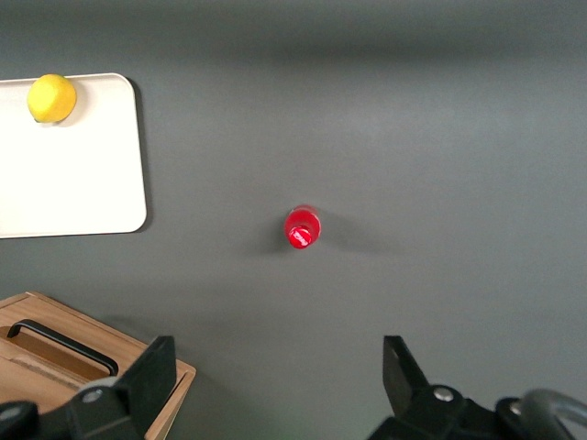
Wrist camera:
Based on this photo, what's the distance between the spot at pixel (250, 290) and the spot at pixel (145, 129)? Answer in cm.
32.8 centimetres
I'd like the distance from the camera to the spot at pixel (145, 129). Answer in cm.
59.5 centimetres
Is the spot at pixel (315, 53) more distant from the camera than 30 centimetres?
yes
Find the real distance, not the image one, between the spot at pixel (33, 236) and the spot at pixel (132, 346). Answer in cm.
26.4 centimetres
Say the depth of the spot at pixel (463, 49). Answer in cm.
56.7 centimetres
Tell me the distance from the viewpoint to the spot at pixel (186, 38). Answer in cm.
57.7 centimetres
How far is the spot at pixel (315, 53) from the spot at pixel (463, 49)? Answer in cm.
24.0 centimetres
